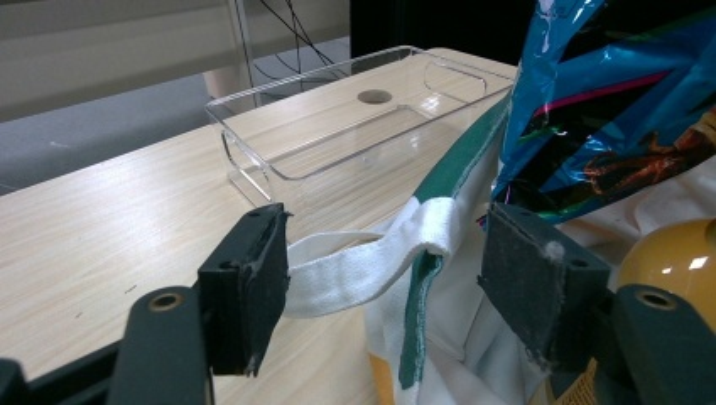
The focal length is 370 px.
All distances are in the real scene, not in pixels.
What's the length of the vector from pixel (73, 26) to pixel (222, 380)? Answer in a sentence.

The real-world distance between pixel (73, 26) and pixel (222, 380) is approximately 1.376 metres.

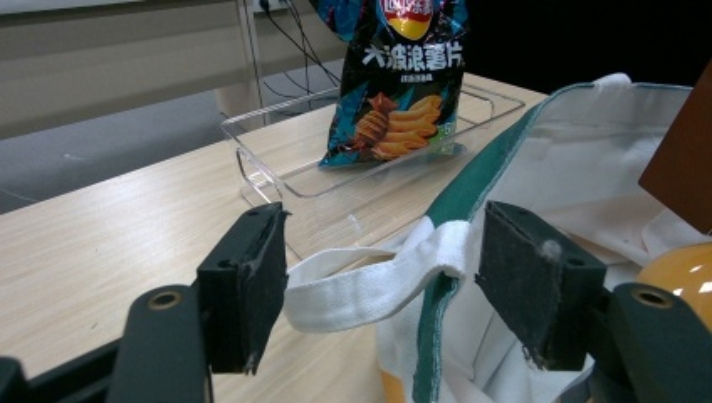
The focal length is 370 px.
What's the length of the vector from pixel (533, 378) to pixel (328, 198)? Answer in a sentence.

The real-world distance between pixel (533, 378) and pixel (328, 198) is approximately 0.171 metres.

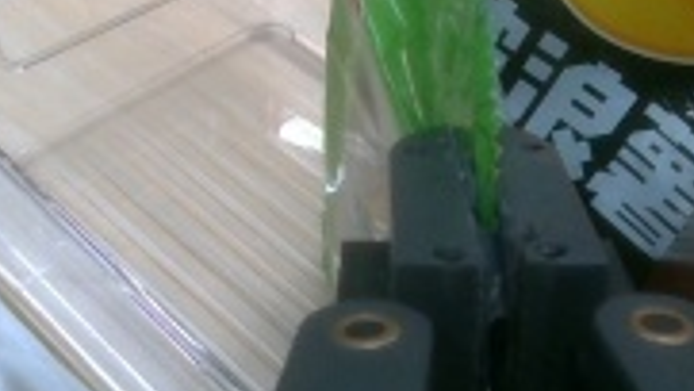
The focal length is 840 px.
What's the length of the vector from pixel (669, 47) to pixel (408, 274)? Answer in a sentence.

The real-world distance between pixel (669, 47) and pixel (408, 274) is approximately 0.083 metres.

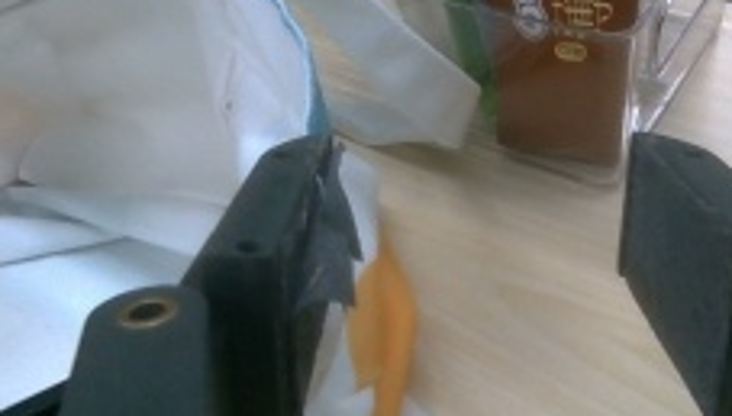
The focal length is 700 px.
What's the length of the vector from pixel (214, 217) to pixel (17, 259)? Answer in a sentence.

The real-world distance between pixel (214, 217) and pixel (17, 259) is approximately 0.090 metres.

